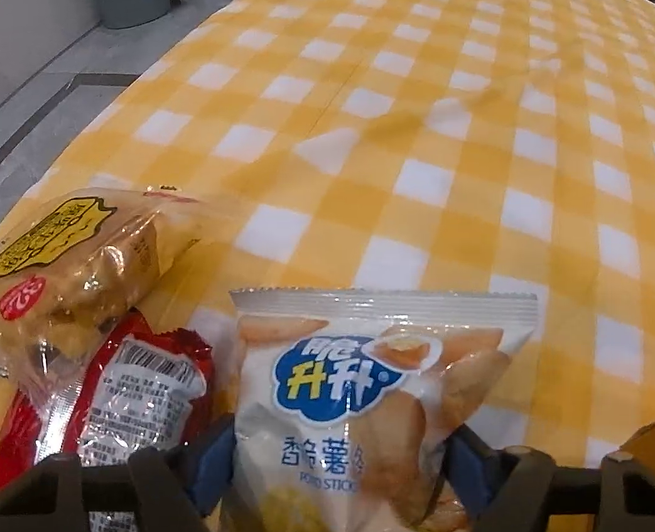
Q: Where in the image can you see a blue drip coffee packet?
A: Blue drip coffee packet not found
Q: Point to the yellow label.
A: x=51, y=236
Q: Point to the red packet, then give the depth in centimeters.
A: x=130, y=402, 13.5 cm
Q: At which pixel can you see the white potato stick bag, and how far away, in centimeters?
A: x=375, y=389, 10.3 cm
